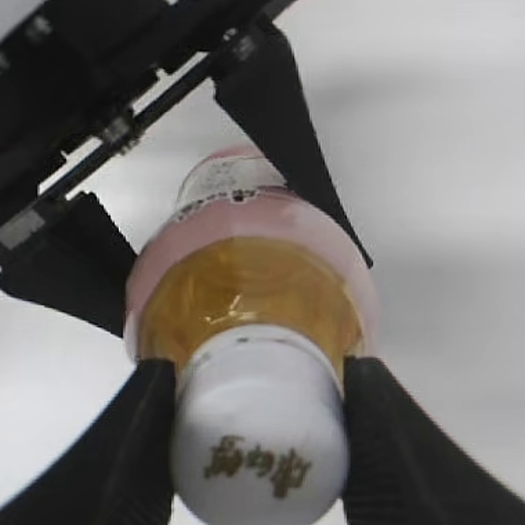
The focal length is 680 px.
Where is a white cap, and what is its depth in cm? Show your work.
Position in the image: (260, 448)
Edges: (174, 431), (343, 431)
Size in the image = 343 - 174 = 169 px
Physical size ≈ 2.6 cm
Distance from the camera = focal length × physical size / size in the image = 680 × 2.6 / 169 = 10.5 cm
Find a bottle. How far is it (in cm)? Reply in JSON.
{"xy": [252, 292], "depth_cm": 13.0}
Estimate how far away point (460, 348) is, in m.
0.327
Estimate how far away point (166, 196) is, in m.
0.331
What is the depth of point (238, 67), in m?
0.170
